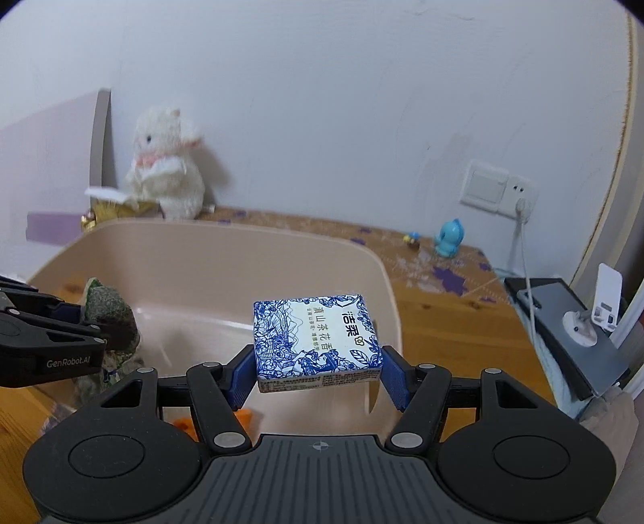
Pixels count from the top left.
Input: Depth to the spot at [208, 123], please. (in centimeters) Number only.
Output: 49.6
Input: How far off is the spot at [529, 370] from whoever took this picture, in centimeters? Number only.
Output: 30.3
Input: Depth of the spot at [431, 166] from the viewer, in centimeters? Number only.
Output: 50.3
Input: How far away does the spot at [533, 377] sit from the point where this was shot, in centimeters? Number only.
Output: 29.4
Input: Compare the depth of the spot at [124, 67] and the spot at [187, 315]. Which is farther?
Output: spot at [124, 67]
Input: How far does the spot at [187, 315] sit from the spot at [533, 377], in centimeters? Number only.
Output: 42.5
